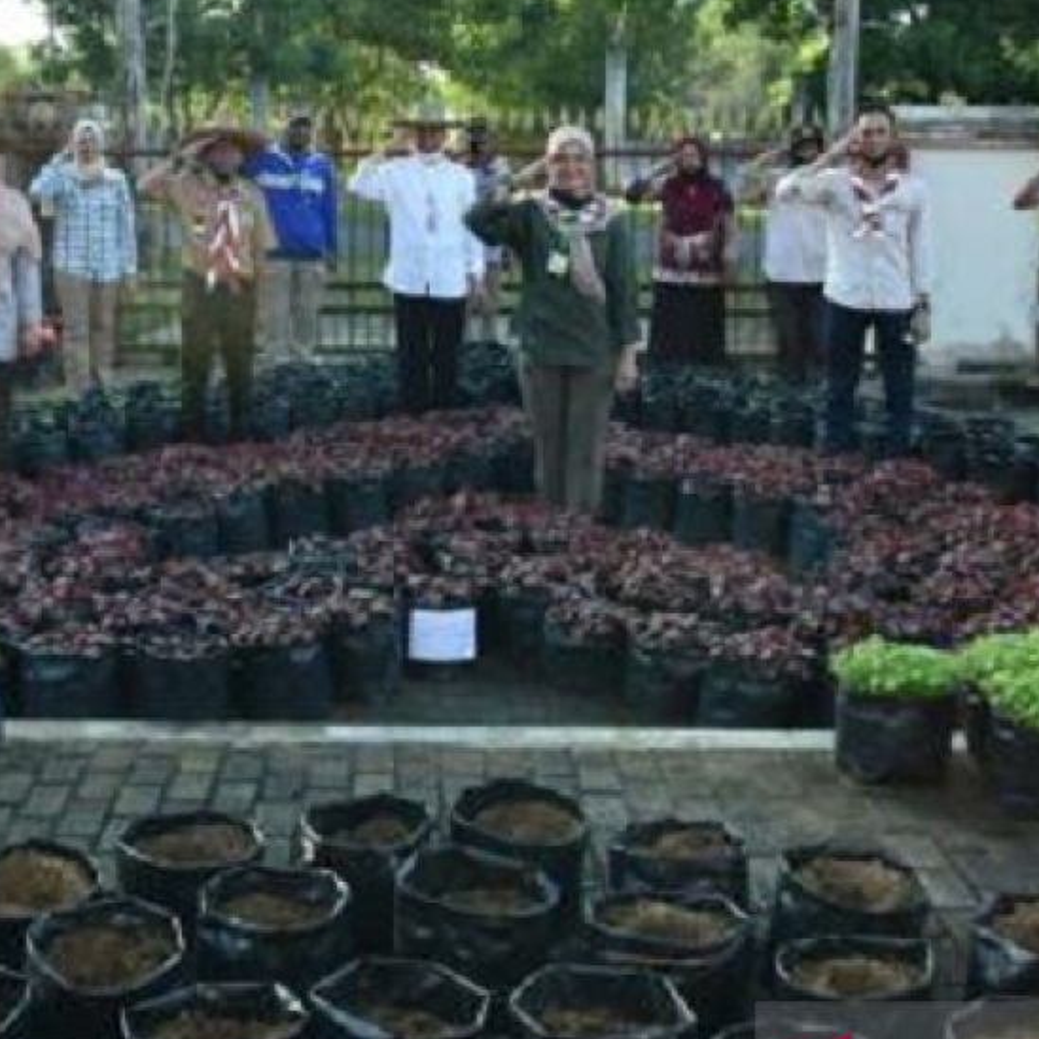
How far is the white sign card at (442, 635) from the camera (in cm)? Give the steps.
Endpoints: (406, 635), (477, 635)
Real size: about 28.9 cm
Size in the image = 477 - 406 = 71 px
Focal length: about 1830 px
Depth = focal length * real size / size in the image = 1830 * 28.9 / 71 = 744.9 cm
